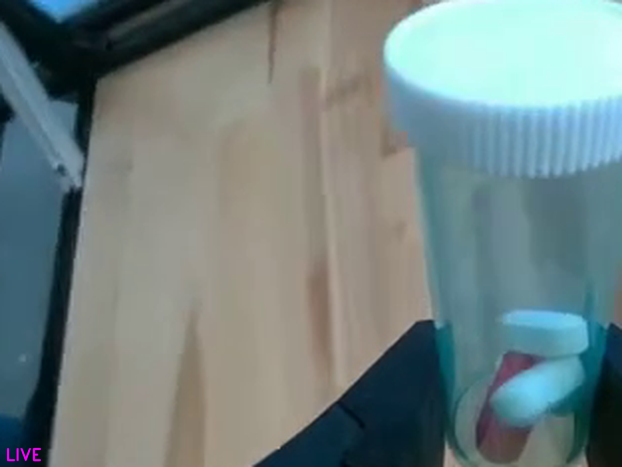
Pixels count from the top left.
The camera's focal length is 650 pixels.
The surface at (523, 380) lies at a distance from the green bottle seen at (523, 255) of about 2.0 cm.
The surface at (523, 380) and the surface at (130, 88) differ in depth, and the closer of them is the surface at (523, 380).
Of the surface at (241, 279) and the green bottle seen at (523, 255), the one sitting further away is the surface at (241, 279).
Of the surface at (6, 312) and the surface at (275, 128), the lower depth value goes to the surface at (275, 128).
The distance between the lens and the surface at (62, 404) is 49.3 cm.
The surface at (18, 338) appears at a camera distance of 190.7 cm.
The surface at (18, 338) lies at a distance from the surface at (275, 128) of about 164.5 cm.
